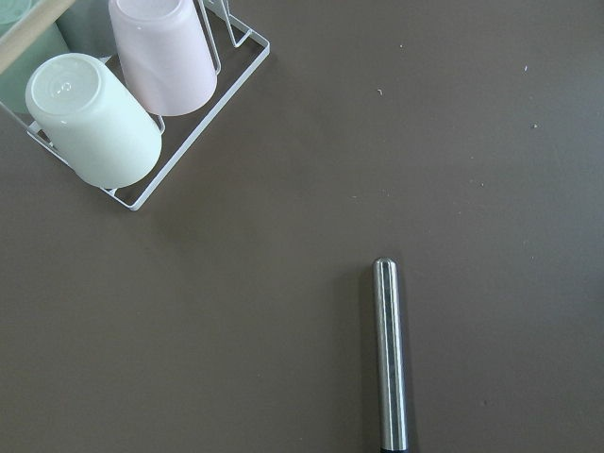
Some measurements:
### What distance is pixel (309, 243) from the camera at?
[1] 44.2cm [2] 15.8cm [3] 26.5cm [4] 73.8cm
[1]

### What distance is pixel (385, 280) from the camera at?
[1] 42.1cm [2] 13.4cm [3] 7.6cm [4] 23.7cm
[1]

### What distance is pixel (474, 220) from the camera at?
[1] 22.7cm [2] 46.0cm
[2]

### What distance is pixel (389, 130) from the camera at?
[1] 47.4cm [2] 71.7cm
[1]

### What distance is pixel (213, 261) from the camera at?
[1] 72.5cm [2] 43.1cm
[2]

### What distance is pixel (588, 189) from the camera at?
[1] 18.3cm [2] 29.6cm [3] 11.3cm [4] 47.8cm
[4]

